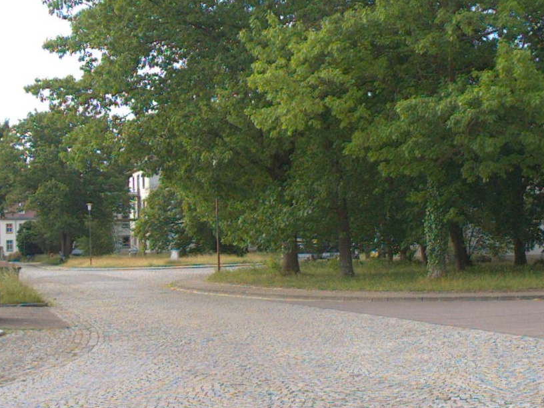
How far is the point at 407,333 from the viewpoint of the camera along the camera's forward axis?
17721 millimetres

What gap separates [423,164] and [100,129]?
15.6 m

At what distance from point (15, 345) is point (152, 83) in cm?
2687

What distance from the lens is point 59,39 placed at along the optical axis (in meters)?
39.6

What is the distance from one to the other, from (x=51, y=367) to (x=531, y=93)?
50.7ft

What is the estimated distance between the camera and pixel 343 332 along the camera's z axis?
18.5 metres

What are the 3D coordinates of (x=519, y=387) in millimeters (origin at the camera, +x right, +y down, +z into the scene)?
(2445, 1735, 10577)

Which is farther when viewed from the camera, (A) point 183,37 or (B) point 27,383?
(A) point 183,37

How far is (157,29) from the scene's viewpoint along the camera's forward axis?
38.2 m

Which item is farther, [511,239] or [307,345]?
[511,239]

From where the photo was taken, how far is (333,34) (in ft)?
94.9

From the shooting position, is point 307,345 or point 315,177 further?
point 315,177

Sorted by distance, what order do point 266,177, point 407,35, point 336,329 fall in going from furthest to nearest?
point 266,177 → point 407,35 → point 336,329

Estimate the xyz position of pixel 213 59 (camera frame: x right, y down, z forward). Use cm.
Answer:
(-194, -457, 3586)

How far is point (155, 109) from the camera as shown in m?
39.4

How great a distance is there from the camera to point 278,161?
1713 inches

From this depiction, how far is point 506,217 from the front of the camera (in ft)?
129

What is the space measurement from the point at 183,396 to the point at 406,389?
227 centimetres

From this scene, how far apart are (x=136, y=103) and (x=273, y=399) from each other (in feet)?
94.8

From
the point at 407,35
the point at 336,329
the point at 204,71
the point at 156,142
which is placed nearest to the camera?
the point at 336,329

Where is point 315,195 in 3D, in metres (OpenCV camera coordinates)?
(1.43, -0.29, 35.89)

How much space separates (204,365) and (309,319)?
26.5 ft

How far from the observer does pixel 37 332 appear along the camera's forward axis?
21.0 meters
